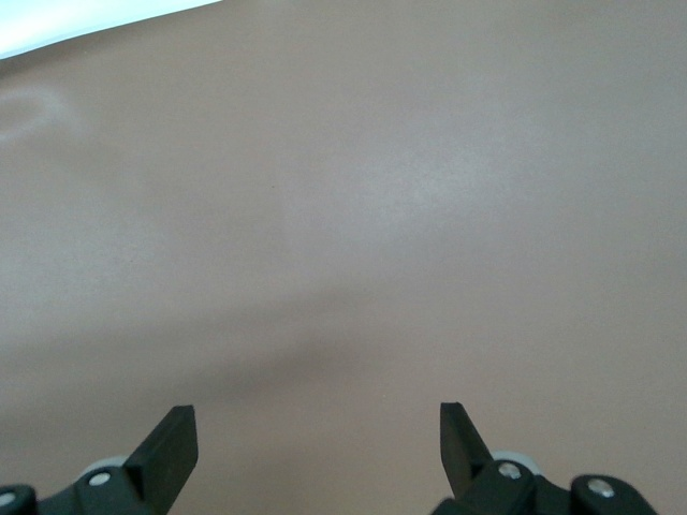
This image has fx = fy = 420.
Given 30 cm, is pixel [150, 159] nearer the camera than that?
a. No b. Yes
a

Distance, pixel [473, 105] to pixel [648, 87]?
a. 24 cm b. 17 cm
a

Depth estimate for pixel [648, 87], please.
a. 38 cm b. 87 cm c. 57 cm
c

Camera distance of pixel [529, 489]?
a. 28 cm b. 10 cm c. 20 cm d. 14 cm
b

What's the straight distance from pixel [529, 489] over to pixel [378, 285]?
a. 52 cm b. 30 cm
a

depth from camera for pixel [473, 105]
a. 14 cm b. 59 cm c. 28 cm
b

